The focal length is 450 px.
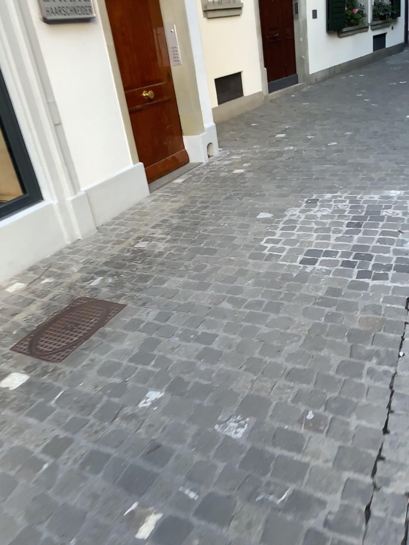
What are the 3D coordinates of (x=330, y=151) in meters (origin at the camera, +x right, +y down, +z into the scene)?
(1.30, -1.18, 4.65)

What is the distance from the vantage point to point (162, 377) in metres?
1.94

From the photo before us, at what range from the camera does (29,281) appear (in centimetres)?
294

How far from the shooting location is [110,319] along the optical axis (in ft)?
7.93

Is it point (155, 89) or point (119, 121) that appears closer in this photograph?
point (119, 121)

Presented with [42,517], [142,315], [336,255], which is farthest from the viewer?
[336,255]

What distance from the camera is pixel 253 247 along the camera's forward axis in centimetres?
292

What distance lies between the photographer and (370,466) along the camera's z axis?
142 centimetres

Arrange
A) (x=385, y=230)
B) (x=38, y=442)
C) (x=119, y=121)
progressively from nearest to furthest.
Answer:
(x=38, y=442)
(x=385, y=230)
(x=119, y=121)

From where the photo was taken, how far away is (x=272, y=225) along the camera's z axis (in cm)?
319

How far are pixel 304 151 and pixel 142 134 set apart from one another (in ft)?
5.54

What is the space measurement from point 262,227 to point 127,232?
1.03m

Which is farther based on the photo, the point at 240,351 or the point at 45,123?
the point at 45,123

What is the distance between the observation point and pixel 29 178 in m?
3.21

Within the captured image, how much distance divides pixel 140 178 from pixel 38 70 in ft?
4.26

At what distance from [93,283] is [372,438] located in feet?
6.06

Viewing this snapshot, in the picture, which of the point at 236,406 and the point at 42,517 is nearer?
the point at 42,517

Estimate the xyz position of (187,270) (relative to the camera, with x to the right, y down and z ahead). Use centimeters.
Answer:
(-10, 2, 277)

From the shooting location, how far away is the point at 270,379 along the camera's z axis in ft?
6.02

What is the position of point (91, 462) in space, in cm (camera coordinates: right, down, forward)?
(-39, 68, 159)

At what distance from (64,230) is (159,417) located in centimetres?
208

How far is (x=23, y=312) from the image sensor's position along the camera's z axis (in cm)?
260

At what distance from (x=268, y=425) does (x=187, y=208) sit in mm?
2403
